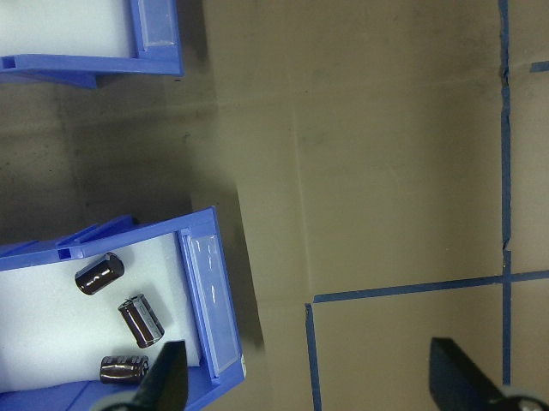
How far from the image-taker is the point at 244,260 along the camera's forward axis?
0.456 metres

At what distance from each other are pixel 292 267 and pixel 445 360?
13.15 inches

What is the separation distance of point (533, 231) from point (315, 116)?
0.928ft

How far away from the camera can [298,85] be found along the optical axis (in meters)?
0.412

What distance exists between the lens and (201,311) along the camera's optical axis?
37.8cm

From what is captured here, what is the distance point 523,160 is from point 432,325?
21.6 centimetres

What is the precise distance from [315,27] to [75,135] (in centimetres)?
28.0

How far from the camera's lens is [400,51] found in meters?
0.405

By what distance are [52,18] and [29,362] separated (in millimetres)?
369

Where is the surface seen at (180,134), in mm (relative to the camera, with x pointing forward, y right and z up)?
(426, -105, 76)

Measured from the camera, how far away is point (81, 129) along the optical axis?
1.414ft

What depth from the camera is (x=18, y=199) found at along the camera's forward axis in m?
0.452

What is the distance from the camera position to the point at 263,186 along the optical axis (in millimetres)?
440

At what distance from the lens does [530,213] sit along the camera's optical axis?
1.468ft

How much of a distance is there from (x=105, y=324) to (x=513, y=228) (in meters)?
0.470

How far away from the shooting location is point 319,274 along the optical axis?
18.28 inches

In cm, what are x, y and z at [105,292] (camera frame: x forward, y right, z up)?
(42.7, -18.6, -9.5)

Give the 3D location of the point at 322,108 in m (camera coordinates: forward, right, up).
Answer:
(0.417, 0.046, 0.102)
